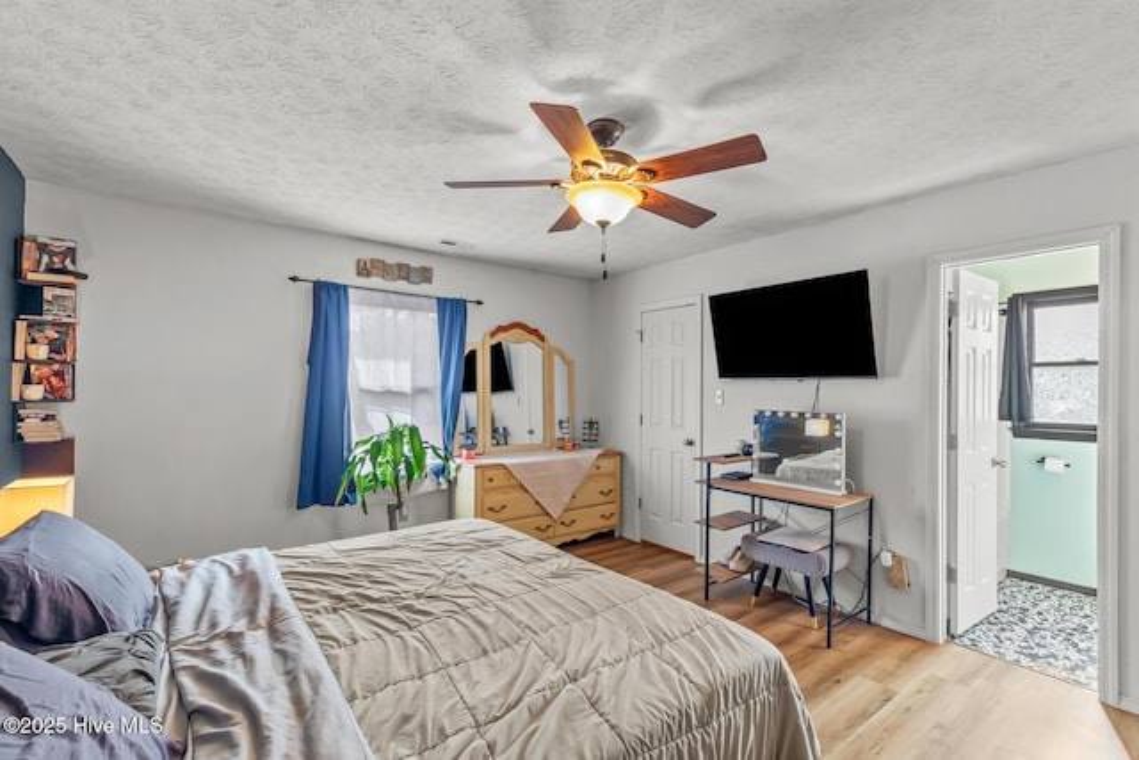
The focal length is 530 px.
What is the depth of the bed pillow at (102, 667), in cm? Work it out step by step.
Opposite edges: (36, 651), (153, 716)
True size ≈ 30.5 cm
Apparent size = sqrt((153 - 36)^2 + (716 - 651)^2) = 134 px
Distance = focal length * true size / apparent size = 530 * 30.5 / 134 = 120.6 cm
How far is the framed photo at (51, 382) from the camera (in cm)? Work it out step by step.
Opposite edges: (25, 382), (75, 382)
True size ≈ 25.5 cm
Apparent size = 75 - 25 = 50 px
Distance = focal length * true size / apparent size = 530 * 25.5 / 50 = 270.3 cm
